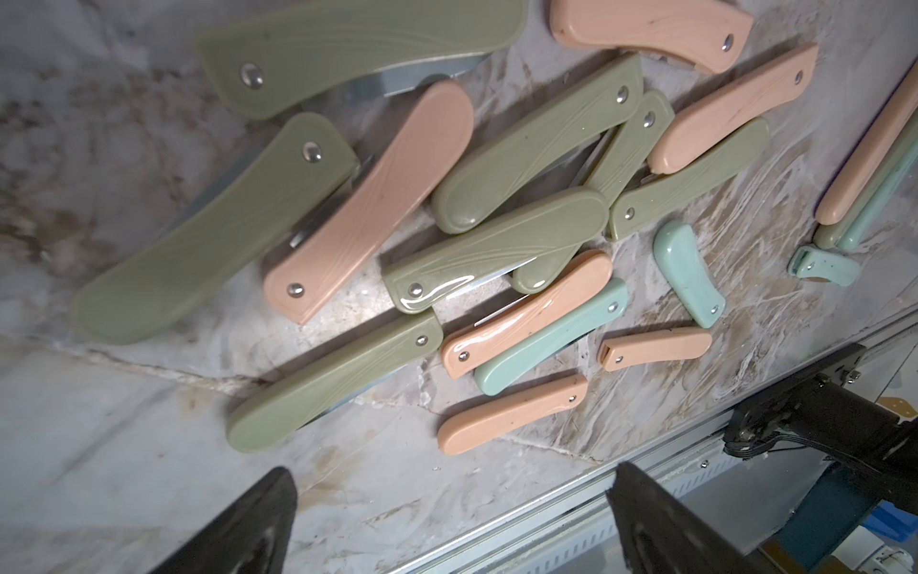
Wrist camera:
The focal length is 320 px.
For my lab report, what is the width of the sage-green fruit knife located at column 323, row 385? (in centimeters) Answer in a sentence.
Width-wise, the sage-green fruit knife located at column 323, row 385 comes in at 2.1 centimeters.
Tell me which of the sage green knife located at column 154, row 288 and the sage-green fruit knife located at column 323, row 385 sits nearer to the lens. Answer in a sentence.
Comparing the sage green knife located at column 154, row 288 and the sage-green fruit knife located at column 323, row 385, the smaller distance from the camera belongs to the sage green knife.
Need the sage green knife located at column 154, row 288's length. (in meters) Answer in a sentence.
A ruler laid along the sage green knife located at column 154, row 288 would read about 0.096 meters.
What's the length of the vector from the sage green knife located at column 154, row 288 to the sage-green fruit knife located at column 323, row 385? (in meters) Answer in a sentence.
Between the sage green knife located at column 154, row 288 and the sage-green fruit knife located at column 323, row 385, the distance is 0.064 meters.
